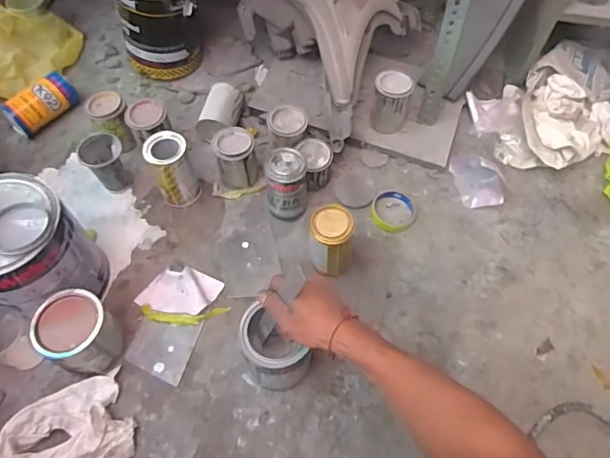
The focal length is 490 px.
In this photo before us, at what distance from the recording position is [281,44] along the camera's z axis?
1068 mm

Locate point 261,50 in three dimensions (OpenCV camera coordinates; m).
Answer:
(-0.102, -0.422, 1.150)

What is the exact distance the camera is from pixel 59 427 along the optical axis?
738 mm

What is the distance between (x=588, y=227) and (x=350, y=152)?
486 millimetres

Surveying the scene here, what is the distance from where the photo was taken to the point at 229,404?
2.519 feet

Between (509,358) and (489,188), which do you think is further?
(489,188)

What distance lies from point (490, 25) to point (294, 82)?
41.3 centimetres

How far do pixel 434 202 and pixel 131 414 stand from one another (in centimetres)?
64.0

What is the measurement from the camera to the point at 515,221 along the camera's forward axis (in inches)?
37.04

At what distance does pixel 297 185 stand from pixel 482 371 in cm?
43.1

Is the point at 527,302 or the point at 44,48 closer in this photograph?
the point at 527,302

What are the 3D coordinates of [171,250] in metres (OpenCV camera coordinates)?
(-0.239, 0.038, 0.906)

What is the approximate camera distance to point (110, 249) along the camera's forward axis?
2.959ft

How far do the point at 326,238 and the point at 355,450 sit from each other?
1.028ft

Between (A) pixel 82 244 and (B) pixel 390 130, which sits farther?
(B) pixel 390 130

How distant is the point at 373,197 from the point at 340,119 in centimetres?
16.3

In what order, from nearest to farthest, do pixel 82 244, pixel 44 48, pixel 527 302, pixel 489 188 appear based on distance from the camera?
pixel 82 244 < pixel 527 302 < pixel 489 188 < pixel 44 48

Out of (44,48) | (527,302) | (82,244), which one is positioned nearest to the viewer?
(82,244)

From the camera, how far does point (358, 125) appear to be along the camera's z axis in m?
1.009

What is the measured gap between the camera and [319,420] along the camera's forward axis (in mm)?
753

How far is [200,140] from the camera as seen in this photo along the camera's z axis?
1030 mm

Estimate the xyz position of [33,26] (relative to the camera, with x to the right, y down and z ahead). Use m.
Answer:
(-0.612, -0.459, 1.130)

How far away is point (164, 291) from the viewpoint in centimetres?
85.4
